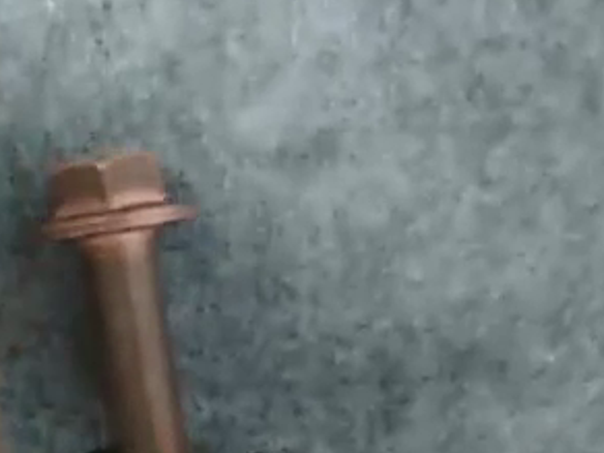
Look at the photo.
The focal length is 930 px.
- How far from the camera would you say the spot at pixel (x=491, y=205) is in centimetres? Reply in plain English.
- The spot at pixel (x=491, y=205) is at a depth of 15.1 centimetres.
- How far apart, point to point, are the spot at pixel (x=491, y=205) and the spot at pixel (x=329, y=5) in centimetres? Reply in plain English.
- Taking depth into account, the spot at pixel (x=491, y=205) and the spot at pixel (x=329, y=5) are 4.0 centimetres apart.
- Q: distance between the spot at pixel (x=315, y=451) and the spot at pixel (x=251, y=121) in centimetres? Reply in plain English.
- A string stretched from the spot at pixel (x=315, y=451) to the spot at pixel (x=251, y=121) would measure 5.3 centimetres.
- Distance of the spot at pixel (x=329, y=5) from camera < 30 centimetres? Answer yes or no.
- yes
- Tell me: the spot at pixel (x=518, y=236) or the spot at pixel (x=147, y=317), which is nearer the camera? Reply in plain English.
- Comparing how far the spot at pixel (x=518, y=236) and the spot at pixel (x=147, y=317) are from the camera, the nearer is the spot at pixel (x=147, y=317).
- How far back from the lens is the spot at pixel (x=251, y=121) in centimetres? Reply in plain English.
- The spot at pixel (x=251, y=121) lies at roughly 14.4 centimetres from the camera.
- Where along the depth axis is the spot at pixel (x=272, y=365), counting from the camera in centimetres? Reply in plain English.
- The spot at pixel (x=272, y=365) lies at roughly 14.6 centimetres from the camera.
